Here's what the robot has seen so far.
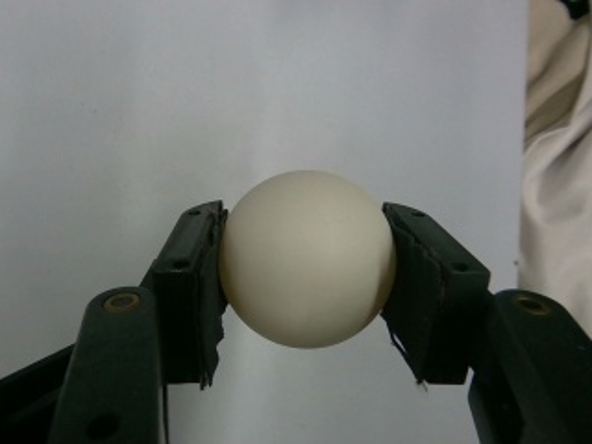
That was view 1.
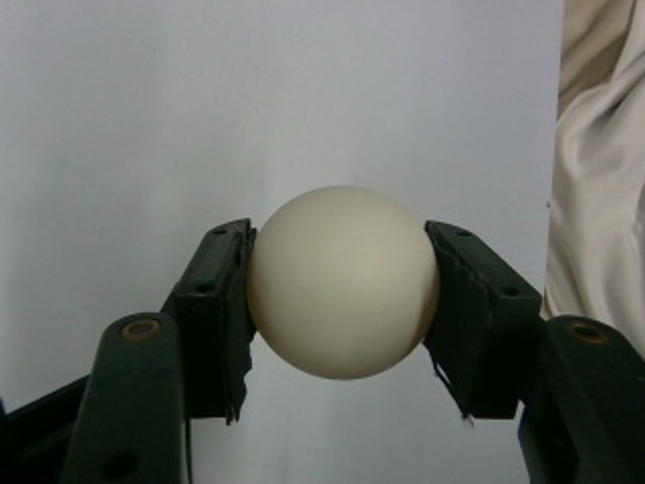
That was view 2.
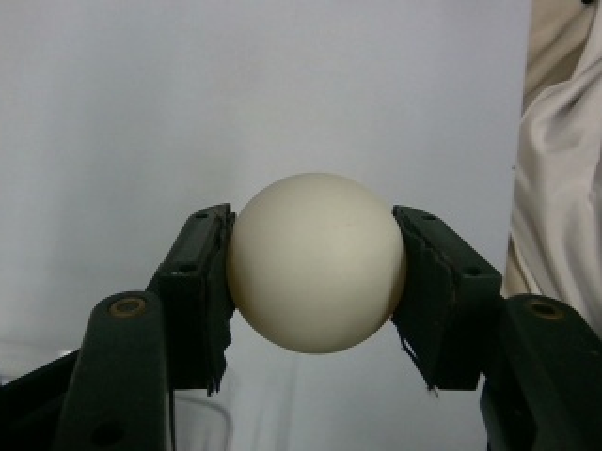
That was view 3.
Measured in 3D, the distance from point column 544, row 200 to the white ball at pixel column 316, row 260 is 0.309 m.
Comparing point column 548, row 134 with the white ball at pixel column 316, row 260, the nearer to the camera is the white ball at pixel column 316, row 260.
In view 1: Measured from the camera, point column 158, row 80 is 0.180 m away.
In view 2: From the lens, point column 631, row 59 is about 0.288 m away.
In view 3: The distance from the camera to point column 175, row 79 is 0.266 m.
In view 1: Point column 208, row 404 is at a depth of 0.181 m.
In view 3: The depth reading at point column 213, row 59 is 0.270 m.
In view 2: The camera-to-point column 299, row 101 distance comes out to 0.222 m.
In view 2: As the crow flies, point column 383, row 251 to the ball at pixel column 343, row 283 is 0.009 m.
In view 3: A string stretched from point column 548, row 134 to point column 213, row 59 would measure 0.260 m.
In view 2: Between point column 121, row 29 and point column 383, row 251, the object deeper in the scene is point column 121, row 29.
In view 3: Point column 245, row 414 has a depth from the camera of 0.255 m.
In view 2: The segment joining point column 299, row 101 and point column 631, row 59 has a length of 0.222 m.
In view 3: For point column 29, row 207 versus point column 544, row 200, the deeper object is point column 544, row 200.
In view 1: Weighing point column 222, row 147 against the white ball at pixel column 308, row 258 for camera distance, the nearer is the white ball at pixel column 308, row 258.
